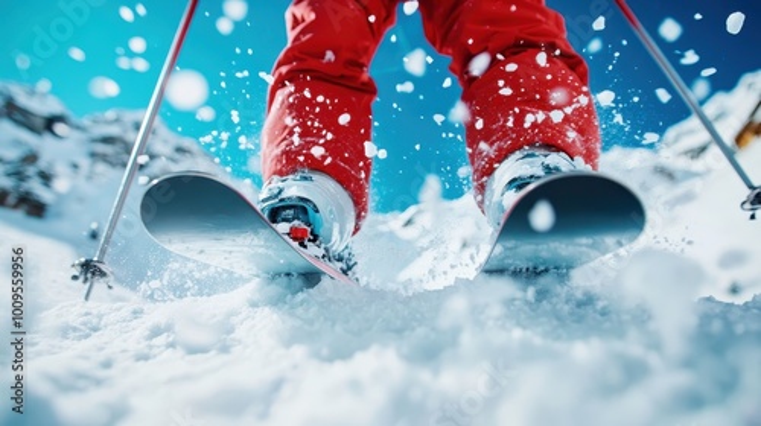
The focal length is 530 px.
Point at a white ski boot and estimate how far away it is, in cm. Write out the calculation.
Pixel: (309, 210)
Endpoints: (265, 184), (350, 235)
Apparent span = √((350 - 265)² + (235 - 184)²) = 99 px
Actual span ≈ 11.1 cm
Depth = focal length × actual span / apparent span = 530 × 11.1 / 99 = 59.4 cm
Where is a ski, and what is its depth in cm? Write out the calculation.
Pixel: (224, 230)
Endpoints: (143, 195), (353, 283)
Apparent span = √((353 - 143)² + (283 - 195)²) = 228 px
Actual span ≈ 20.5 cm
Depth = focal length × actual span / apparent span = 530 × 20.5 / 228 = 47.7 cm
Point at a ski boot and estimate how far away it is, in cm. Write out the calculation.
Pixel: (522, 177)
Endpoints: (484, 204), (560, 151)
Apparent span = √((560 - 484)² + (204 - 151)²) = 93 px
Actual span ≈ 9.1 cm
Depth = focal length × actual span / apparent span = 530 × 9.1 / 93 = 51.9 cm
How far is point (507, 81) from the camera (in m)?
0.604
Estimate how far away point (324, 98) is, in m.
0.708
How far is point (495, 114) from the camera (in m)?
0.592
